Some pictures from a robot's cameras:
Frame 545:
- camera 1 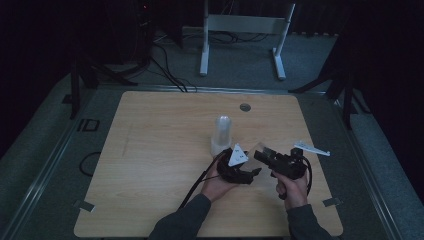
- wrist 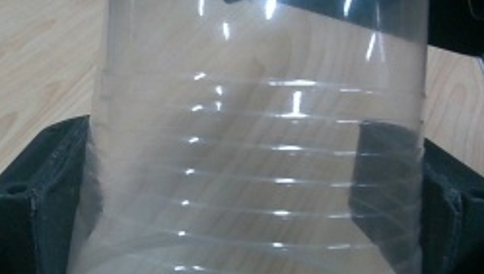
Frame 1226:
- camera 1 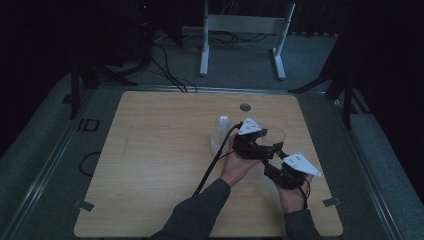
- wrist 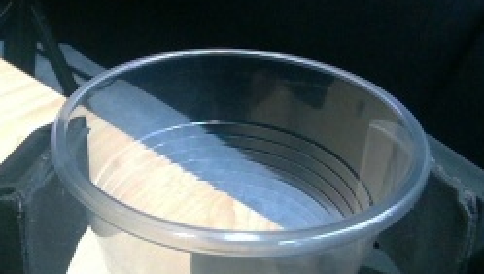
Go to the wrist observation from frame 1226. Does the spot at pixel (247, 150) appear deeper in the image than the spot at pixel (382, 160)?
Yes
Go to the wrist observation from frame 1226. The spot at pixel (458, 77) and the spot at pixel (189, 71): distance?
Around 94.1 cm.
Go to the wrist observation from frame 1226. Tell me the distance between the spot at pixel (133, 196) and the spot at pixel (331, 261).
roughly 7.2 cm
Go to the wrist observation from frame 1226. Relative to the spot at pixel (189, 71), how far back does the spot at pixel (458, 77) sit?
Estimated 81.2 cm.
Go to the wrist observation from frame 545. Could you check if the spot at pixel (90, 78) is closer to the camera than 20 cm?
No
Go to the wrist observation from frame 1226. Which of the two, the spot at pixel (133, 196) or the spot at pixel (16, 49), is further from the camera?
That's the spot at pixel (16, 49).
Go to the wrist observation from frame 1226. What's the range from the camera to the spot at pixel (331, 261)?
It's about 7.3 cm away.
